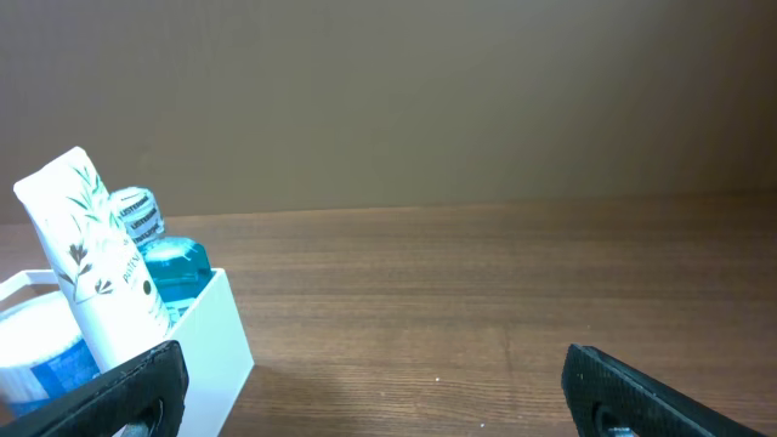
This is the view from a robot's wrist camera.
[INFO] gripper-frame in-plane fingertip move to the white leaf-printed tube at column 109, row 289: Left 14.8cm, then down 5.1cm.
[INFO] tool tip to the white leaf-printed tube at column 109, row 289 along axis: 10.2cm.
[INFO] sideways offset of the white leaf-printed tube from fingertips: Left 14.8cm.
